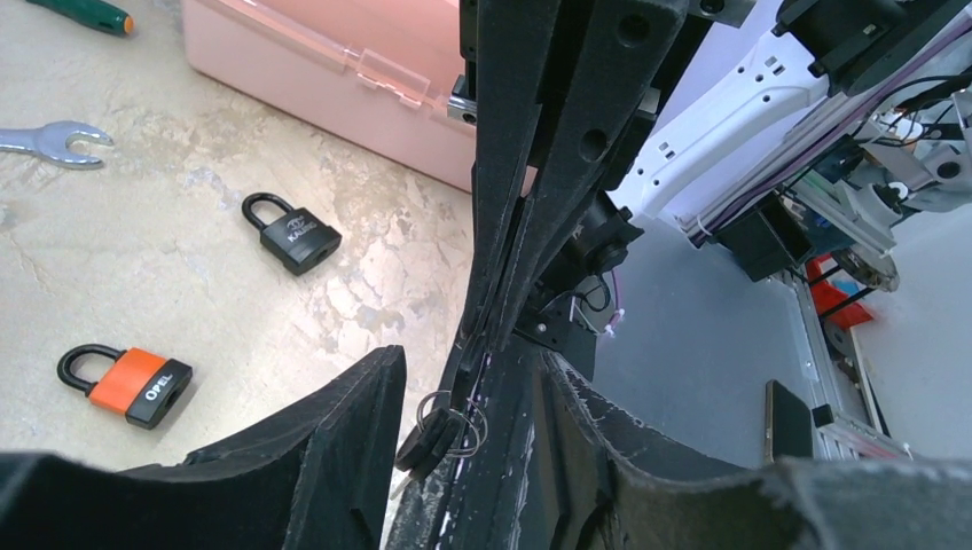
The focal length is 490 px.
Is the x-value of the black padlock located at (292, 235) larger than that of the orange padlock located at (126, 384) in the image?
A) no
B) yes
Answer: B)
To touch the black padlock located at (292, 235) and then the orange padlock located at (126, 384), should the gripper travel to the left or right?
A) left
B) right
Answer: A)
